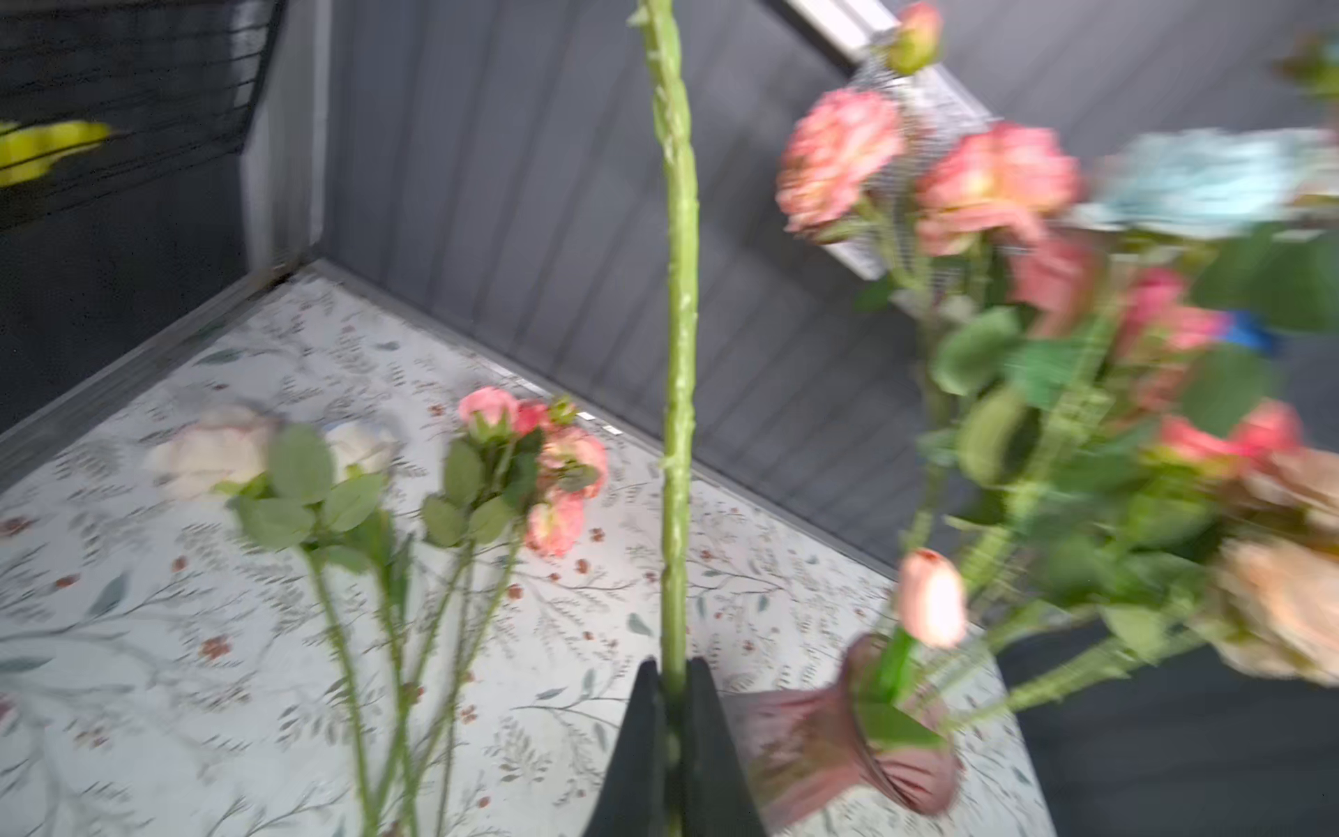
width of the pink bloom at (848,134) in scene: 5.1 cm.
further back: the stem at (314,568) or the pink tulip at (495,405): The pink tulip.
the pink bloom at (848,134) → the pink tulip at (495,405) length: 38.4 cm.
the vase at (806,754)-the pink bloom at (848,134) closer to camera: The pink bloom.
